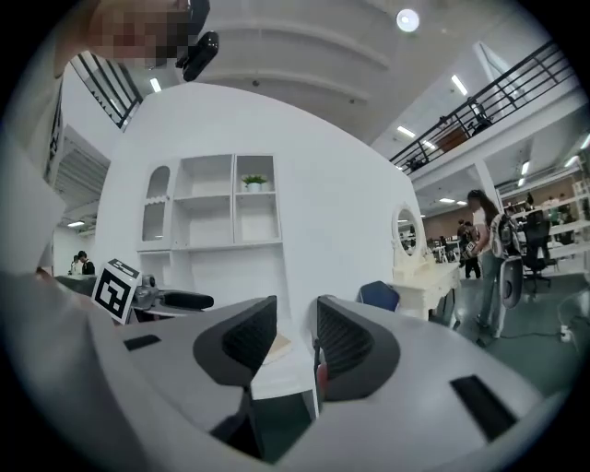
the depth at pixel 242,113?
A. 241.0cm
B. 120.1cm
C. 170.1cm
B.
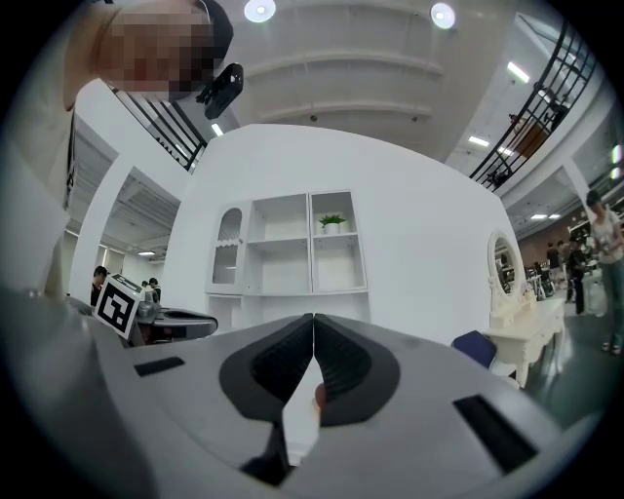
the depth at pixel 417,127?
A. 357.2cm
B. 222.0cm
A.
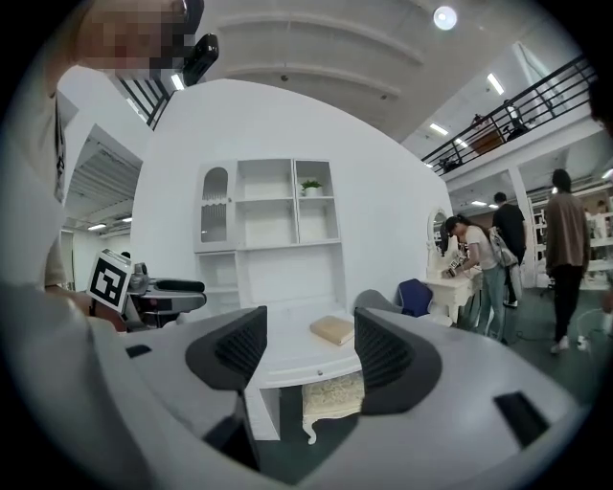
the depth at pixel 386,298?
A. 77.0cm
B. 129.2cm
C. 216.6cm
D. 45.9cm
B.
